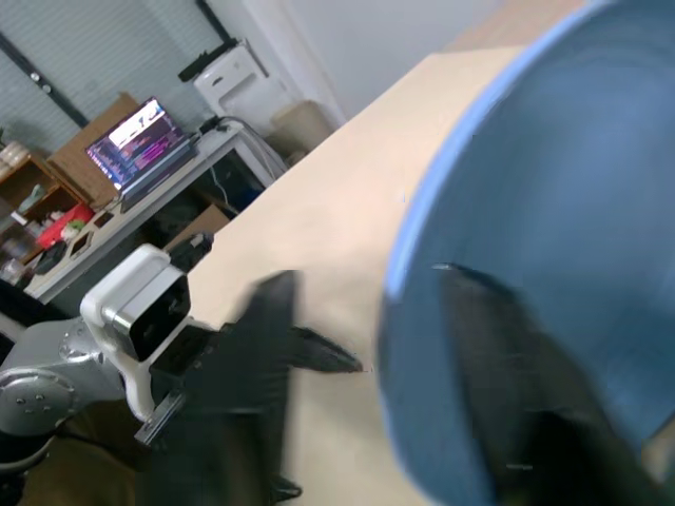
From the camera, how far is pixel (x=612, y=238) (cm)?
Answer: 14.3 cm
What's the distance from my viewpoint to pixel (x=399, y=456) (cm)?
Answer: 9.7 cm
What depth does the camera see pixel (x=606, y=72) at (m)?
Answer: 0.108 m
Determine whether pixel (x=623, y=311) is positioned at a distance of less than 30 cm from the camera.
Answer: Yes
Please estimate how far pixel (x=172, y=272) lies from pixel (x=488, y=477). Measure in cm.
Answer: 18.5 cm
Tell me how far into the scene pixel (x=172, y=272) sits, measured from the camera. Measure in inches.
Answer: 8.4 in
